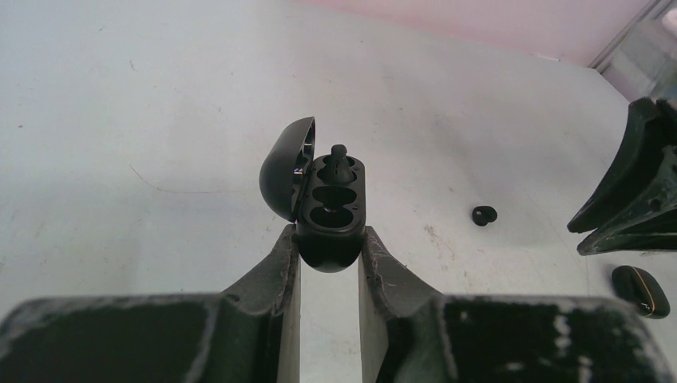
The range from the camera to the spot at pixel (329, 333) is 25 centimeters.
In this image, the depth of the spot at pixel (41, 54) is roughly 34 centimeters.
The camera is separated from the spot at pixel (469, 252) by 34 centimeters.
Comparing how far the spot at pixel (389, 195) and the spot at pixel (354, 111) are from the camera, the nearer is the spot at pixel (389, 195).
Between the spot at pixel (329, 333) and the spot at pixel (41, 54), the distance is 39 centimeters.
